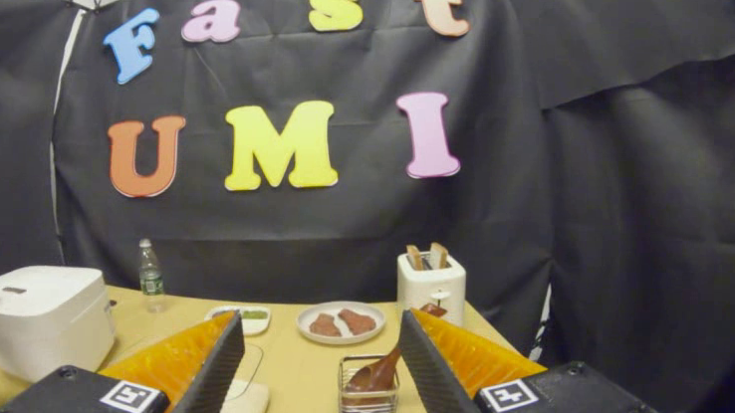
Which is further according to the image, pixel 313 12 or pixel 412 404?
pixel 313 12

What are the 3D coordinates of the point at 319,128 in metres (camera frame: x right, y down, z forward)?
(-0.146, -0.273, 0.954)

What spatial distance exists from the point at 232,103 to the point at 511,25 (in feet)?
3.693

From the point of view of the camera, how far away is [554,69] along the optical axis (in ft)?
2.814

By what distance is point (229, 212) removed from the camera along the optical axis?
0.918 m

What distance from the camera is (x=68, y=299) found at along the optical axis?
0.299 m

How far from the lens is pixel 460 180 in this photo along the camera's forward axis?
0.970 metres

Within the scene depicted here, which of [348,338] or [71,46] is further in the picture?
[71,46]

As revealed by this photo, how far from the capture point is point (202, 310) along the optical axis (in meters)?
0.724

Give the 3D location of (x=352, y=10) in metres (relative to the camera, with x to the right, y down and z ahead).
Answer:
(-0.026, -0.808, 0.958)

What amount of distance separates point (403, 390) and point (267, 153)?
0.821 m

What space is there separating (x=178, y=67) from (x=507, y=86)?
1.165 metres

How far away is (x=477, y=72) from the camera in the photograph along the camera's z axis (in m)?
0.956

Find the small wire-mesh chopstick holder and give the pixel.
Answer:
[367,404]

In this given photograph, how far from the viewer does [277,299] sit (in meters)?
0.930

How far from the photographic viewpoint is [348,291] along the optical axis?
0.952m

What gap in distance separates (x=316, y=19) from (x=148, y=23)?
0.690 metres
